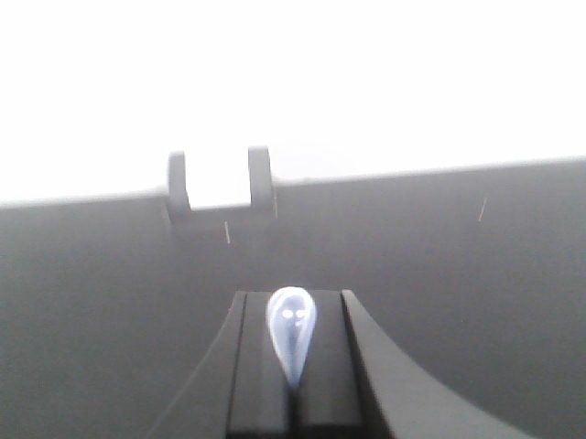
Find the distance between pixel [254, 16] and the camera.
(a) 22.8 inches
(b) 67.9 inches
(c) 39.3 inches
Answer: (a)
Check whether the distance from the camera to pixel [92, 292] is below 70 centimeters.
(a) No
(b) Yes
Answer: (b)
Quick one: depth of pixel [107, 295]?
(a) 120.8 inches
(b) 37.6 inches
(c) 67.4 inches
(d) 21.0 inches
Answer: (d)
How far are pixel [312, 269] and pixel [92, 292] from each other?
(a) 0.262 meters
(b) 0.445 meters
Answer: (a)
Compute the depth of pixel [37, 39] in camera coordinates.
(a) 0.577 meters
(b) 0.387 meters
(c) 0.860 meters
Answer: (a)
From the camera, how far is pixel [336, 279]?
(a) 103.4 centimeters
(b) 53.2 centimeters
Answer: (b)
